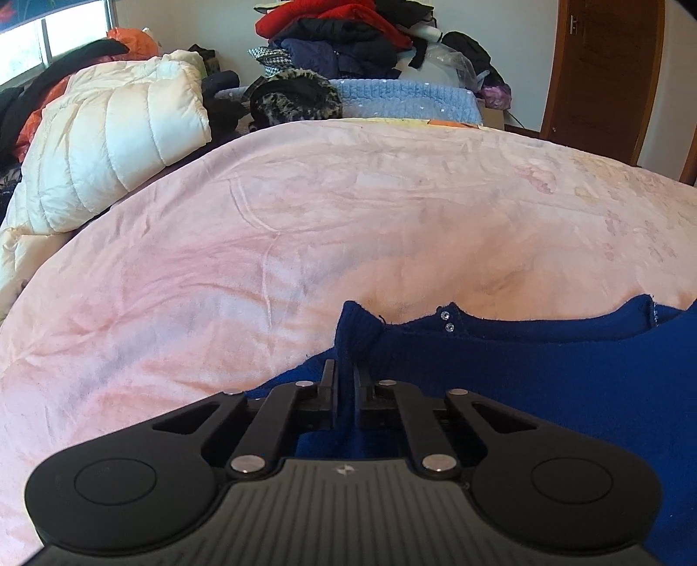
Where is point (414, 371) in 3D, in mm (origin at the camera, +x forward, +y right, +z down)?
(156, 35, 41)

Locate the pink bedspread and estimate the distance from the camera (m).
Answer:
[348, 217], 0.248 m

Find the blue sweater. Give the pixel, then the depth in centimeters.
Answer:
(544,383), 14.3 centimeters

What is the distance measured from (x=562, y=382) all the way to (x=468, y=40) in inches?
75.90

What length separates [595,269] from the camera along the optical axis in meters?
0.207

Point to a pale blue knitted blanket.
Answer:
[404, 98]

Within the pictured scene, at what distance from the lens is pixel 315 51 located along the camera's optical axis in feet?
3.476

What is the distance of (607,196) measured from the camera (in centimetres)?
28.8

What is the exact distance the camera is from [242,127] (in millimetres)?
441

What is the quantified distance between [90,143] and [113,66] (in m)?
0.215

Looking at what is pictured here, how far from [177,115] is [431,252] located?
31.8 centimetres

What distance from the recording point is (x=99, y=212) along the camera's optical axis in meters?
0.315

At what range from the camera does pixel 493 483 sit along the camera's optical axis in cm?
4.9

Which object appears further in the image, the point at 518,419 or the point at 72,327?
the point at 72,327

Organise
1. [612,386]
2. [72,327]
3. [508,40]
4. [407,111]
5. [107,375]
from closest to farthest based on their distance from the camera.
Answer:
[612,386], [107,375], [72,327], [407,111], [508,40]

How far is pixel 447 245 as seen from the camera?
225 mm

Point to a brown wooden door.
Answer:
(605, 73)

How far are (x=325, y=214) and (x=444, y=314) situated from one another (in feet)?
0.409

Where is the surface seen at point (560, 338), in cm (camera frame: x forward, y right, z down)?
(16.6, 13.3, 3.1)

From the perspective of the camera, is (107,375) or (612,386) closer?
(612,386)

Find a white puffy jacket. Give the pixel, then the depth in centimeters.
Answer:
(117, 144), 28.6 centimeters

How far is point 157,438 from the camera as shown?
62mm
